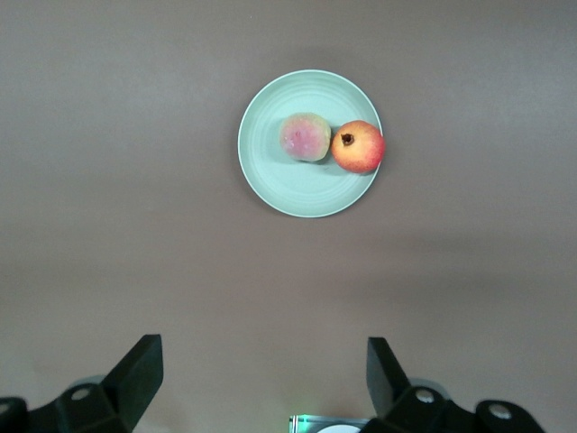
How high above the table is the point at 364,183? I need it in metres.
0.018 m.
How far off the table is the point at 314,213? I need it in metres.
0.018 m.
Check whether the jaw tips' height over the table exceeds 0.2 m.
Yes.
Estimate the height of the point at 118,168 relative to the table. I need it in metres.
0.000 m.
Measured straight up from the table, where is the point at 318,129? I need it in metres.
0.055 m.
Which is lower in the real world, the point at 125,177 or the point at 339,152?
The point at 125,177.
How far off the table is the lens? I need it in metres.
0.578 m.
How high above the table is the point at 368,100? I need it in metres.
0.023 m.
